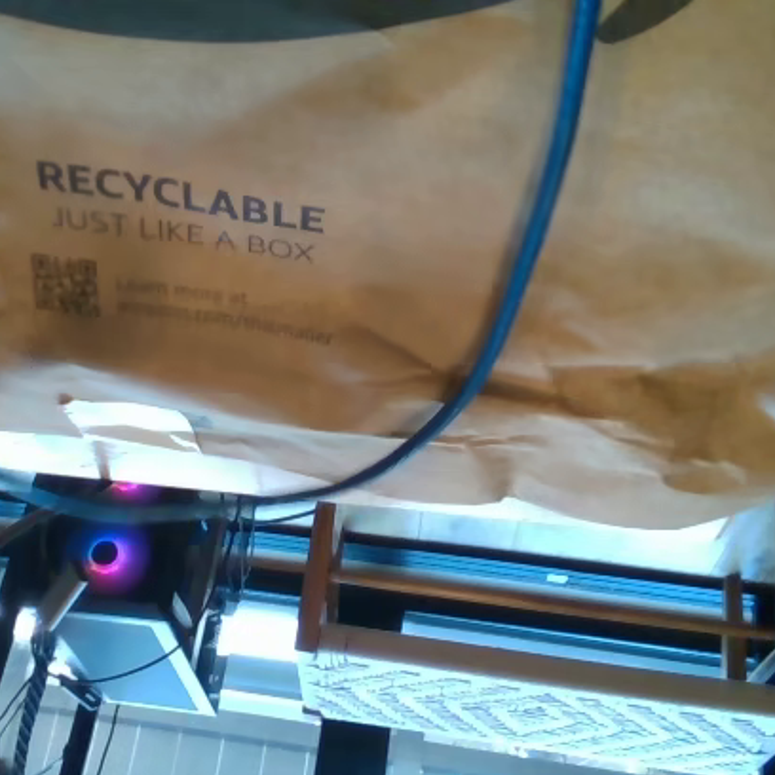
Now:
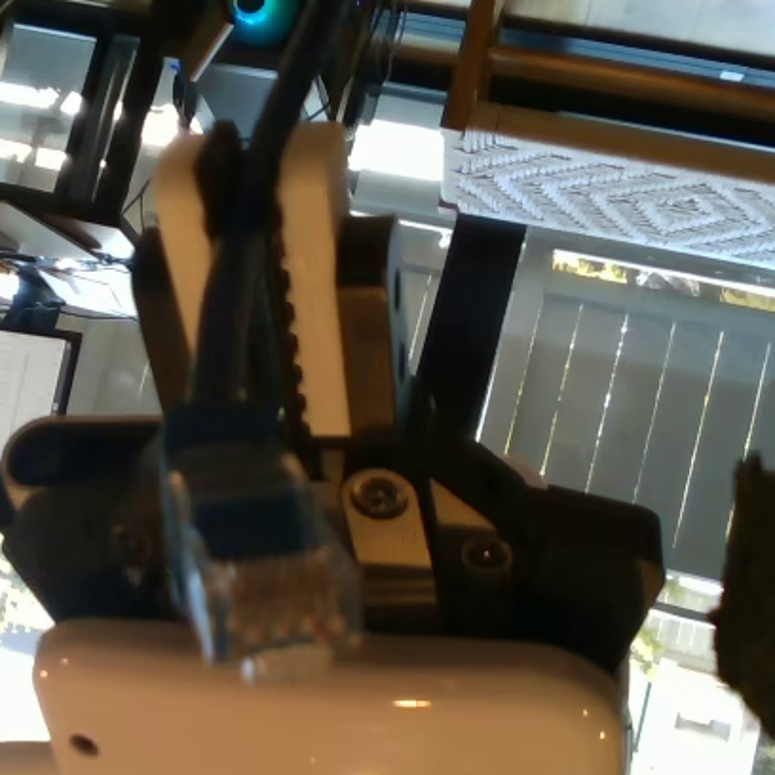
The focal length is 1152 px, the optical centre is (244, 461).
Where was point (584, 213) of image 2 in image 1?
[441, 718]
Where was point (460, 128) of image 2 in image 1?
[312, 650]
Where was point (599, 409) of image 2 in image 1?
out of view
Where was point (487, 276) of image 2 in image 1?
[359, 773]
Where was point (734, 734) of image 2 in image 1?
out of view
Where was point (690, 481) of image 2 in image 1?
out of view
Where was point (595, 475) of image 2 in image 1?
out of view
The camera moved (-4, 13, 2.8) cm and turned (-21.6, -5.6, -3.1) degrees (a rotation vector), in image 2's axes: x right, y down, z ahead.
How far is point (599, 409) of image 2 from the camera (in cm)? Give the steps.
Match in image 1: out of view, so can't triangulate
Depth by eye ~ 289.4 cm
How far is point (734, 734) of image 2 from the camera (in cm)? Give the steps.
Match in image 1: out of view, so can't triangulate
Depth by eye ~ 283.3 cm
